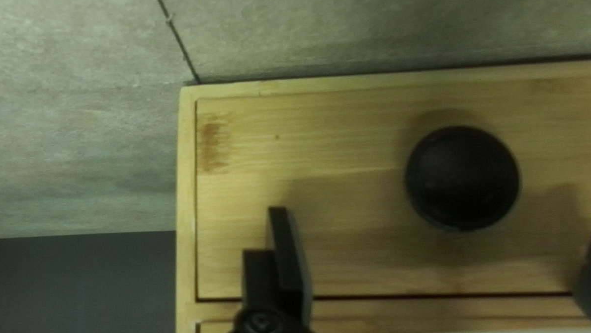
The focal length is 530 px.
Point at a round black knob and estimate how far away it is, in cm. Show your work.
Pixel: (462, 175)
Edge pixels: (462, 126), (462, 230)
Apparent size = 230 − 126 = 104 px
True size ≈ 3.2 cm
Depth = focal length × true size ÷ apparent size = 530 × 3.2 ÷ 104 = 16.3 cm
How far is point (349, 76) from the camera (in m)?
0.180
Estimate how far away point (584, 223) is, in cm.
16.1
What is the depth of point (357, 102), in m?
0.177
